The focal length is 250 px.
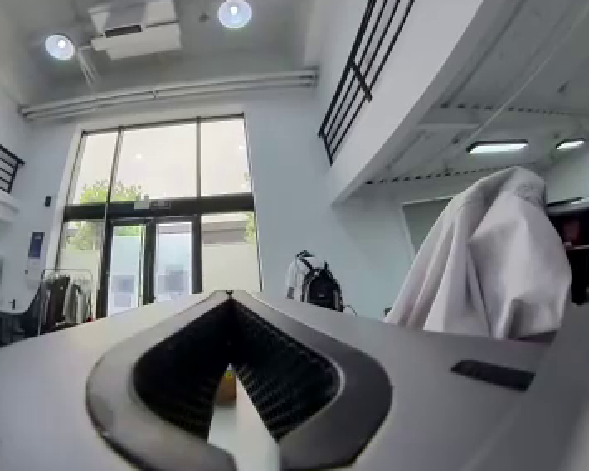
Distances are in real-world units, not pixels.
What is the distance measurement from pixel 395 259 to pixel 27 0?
8.356 meters

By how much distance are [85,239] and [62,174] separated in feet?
4.625

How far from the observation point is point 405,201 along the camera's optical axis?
4570 millimetres

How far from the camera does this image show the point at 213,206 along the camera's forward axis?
409.4 cm

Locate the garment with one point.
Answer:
[490, 256]

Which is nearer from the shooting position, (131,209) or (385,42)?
(385,42)

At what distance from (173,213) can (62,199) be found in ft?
7.532

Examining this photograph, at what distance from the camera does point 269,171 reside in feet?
13.916

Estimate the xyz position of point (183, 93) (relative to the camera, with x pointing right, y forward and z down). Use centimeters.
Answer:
(-205.5, 391.2, -268.3)

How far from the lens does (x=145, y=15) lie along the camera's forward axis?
2.292 meters

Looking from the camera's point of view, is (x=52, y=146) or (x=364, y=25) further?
(x=52, y=146)

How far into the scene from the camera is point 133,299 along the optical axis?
11.842 feet

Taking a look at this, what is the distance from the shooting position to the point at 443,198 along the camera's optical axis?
4740 mm

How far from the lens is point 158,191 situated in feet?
12.996

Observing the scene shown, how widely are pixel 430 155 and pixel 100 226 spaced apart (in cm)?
557.8

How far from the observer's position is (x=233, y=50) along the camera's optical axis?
14.265ft

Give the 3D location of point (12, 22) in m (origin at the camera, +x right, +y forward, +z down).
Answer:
(-5.426, 1.664, -3.950)

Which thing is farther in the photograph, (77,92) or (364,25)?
(77,92)
